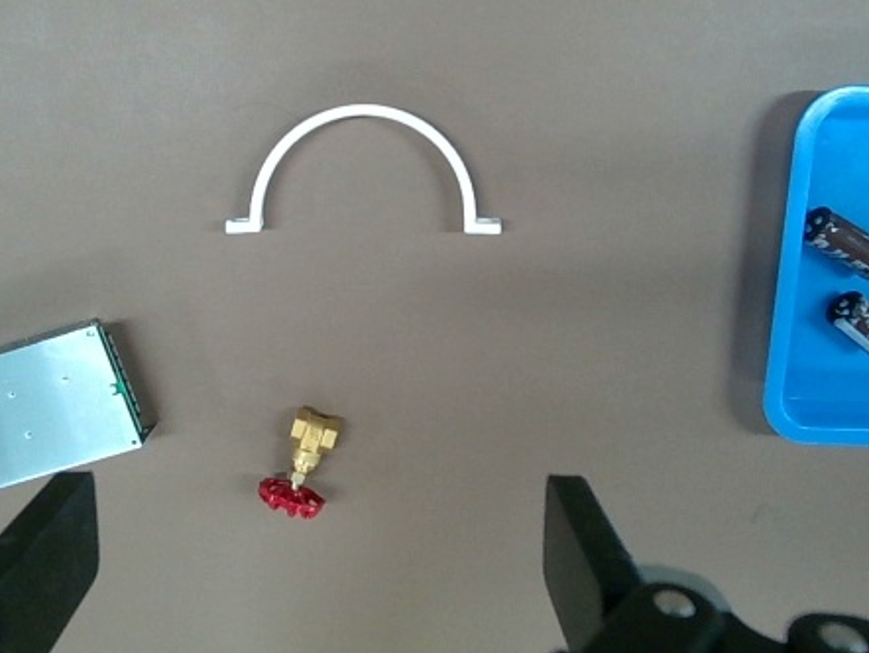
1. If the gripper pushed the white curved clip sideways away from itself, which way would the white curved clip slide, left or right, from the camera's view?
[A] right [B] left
B
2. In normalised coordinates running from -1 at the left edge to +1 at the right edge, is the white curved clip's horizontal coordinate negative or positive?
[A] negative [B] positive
A
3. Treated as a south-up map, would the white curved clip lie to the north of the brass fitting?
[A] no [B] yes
A
